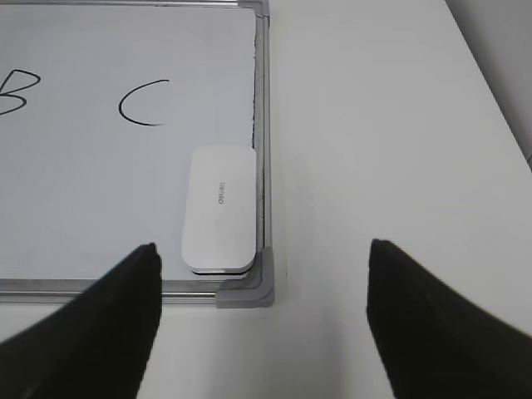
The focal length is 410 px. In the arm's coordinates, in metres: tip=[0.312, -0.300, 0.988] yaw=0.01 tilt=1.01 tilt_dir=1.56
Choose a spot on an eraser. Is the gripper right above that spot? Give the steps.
Eraser: at (220, 210)
Where the gripper would land: (246, 380)
Gap right in the image ≈ -0.025 m
Gap up in the image ≈ 0.130 m
Image right, in the arm's axes = (cos(yaw), sin(yaw)) = (cos(0.01), sin(0.01)) = (1.000, 0.010)
Image up, in the arm's axes = (-sin(yaw), cos(yaw)) = (-0.010, 1.000)
Move = gap right × image right + gap up × image up = -0.025 × (1.000, 0.010) + 0.130 × (-0.010, 1.000) = (-0.026, 0.130) m
Target = tip + move = (0.312, -0.300) + (-0.026, 0.130) = (0.286, -0.170) m
Length of the move = √((-0.026)² + 0.130²) = 0.133 m
Lined up (within 0.02 m)? 0.133 ≥ 0.02, so no
